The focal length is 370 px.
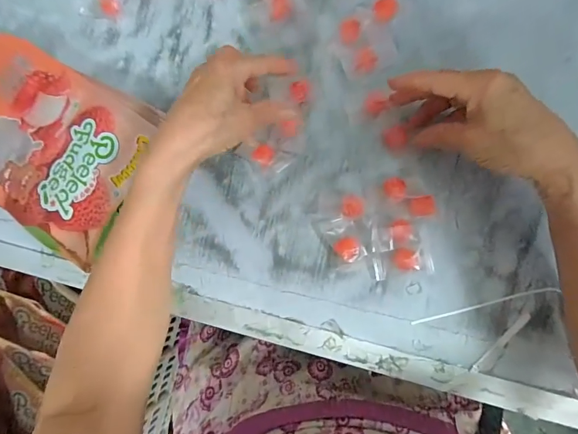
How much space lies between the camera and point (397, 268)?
1.148 feet

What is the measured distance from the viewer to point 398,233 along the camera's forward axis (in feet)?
1.14

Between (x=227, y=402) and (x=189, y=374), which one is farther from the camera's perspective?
(x=189, y=374)

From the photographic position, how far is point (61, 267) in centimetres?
39.2

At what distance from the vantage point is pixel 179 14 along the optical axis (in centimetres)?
40.4

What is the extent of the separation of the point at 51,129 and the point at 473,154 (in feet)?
1.34

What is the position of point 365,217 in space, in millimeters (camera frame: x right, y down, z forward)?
(72, 1, 351)

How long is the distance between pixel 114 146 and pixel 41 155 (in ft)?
0.29

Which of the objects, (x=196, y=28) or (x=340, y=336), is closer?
(x=340, y=336)

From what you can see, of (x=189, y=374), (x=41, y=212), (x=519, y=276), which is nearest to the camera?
(x=519, y=276)

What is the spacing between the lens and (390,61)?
367mm

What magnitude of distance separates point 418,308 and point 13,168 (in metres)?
0.44

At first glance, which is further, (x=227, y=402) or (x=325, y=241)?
(x=227, y=402)

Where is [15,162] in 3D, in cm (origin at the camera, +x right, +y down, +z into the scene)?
(-29.1, -5.8, 39.6)

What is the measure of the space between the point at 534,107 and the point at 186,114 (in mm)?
255

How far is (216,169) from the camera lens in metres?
0.38

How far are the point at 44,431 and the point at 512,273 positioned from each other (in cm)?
38.2

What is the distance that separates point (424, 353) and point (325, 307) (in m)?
0.10

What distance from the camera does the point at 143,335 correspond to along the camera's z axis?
0.28 metres

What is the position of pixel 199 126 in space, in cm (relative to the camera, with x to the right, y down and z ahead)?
(-6.8, -6.9, 28.2)

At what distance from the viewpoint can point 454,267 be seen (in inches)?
13.63

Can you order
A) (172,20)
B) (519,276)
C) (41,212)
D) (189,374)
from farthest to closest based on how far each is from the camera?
(189,374), (172,20), (41,212), (519,276)

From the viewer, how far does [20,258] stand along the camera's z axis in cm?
39.4
